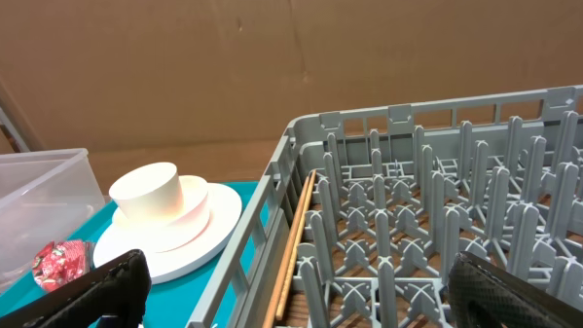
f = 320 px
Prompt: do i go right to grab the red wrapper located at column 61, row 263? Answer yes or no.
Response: No.

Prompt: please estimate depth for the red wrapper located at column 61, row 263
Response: 375 mm.

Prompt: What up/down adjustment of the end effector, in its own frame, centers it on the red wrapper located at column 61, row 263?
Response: 207 mm down.

